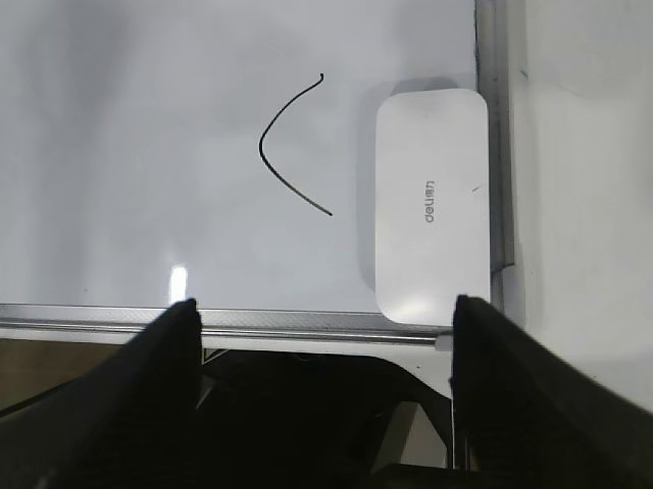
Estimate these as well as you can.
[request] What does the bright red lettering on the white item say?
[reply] The lettering is grey, not red, and it includes the word "deli".
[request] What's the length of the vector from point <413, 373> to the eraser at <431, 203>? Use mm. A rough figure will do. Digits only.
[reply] 107
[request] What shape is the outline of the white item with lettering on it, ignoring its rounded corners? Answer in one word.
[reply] Rectangle
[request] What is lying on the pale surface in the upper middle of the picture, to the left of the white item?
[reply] It is a thin, dark, bent strand that looks like a piece of wire.
